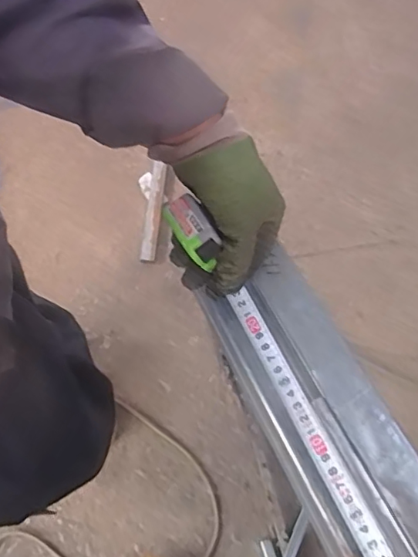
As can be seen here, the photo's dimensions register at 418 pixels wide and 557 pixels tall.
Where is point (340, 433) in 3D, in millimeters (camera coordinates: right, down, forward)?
(95, 112, 429)

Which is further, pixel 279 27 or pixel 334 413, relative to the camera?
pixel 279 27

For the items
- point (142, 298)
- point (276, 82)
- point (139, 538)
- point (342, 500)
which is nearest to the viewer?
point (342, 500)

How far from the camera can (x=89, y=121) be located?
0.387 meters

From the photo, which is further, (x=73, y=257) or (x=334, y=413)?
(x=73, y=257)

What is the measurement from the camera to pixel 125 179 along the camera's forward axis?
1.613 metres

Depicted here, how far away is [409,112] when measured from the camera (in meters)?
1.757

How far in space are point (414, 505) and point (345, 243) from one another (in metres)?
1.173

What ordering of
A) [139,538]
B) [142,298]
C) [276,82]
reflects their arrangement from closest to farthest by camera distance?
[139,538], [142,298], [276,82]

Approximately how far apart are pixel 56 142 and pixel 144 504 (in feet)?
3.565

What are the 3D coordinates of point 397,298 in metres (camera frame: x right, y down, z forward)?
(0.498, 0.039, 1.514)

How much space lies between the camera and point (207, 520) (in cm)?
125.0

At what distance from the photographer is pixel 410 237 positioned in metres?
1.582

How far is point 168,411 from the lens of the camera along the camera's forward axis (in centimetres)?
133.5

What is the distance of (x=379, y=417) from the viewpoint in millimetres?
442

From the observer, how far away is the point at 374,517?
41.2 cm

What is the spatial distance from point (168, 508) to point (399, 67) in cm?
157.7

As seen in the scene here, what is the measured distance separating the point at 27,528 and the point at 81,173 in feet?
3.199

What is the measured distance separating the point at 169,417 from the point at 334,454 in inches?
37.11

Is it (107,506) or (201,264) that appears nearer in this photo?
(201,264)

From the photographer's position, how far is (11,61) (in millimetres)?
339

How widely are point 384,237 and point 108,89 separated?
4.406 feet

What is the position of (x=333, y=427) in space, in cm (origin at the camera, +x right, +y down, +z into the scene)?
(9.1, 10.8, 43.0)
